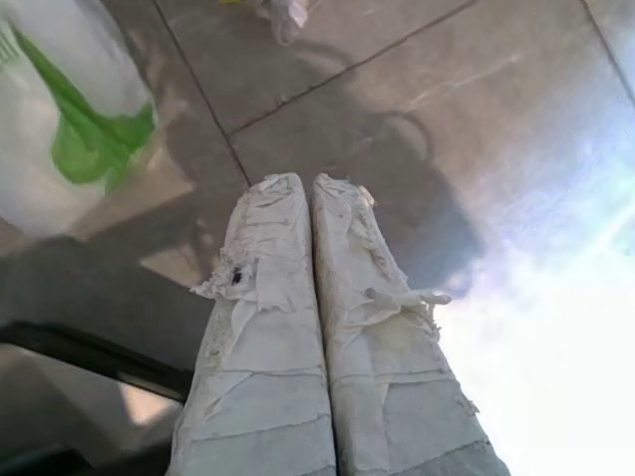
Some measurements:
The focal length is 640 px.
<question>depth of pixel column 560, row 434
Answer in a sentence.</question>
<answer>In this image, the depth of pixel column 560, row 434 is roughly 736 mm.</answer>
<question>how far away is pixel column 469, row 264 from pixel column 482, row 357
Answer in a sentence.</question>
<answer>The direct distance between pixel column 482, row 357 and pixel column 469, row 264 works out to 104 mm.</answer>
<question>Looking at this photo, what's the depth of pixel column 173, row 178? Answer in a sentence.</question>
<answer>Measured from the camera, pixel column 173, row 178 is 728 mm away.</answer>
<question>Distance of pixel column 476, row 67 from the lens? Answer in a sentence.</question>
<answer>In this image, the depth of pixel column 476, row 67 is roughly 711 mm.</answer>
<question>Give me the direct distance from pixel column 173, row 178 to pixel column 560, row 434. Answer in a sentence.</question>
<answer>The distance from pixel column 173, row 178 to pixel column 560, row 434 is 514 mm.</answer>
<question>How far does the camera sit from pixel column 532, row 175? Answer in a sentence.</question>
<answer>Measured from the camera, pixel column 532, row 175 is 717 mm away.</answer>
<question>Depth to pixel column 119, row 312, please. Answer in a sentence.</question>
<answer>The depth at pixel column 119, row 312 is 740 mm.</answer>
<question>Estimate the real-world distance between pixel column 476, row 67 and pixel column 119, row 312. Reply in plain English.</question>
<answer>Straight-line distance, pixel column 476, row 67 to pixel column 119, row 312: 485 mm.</answer>
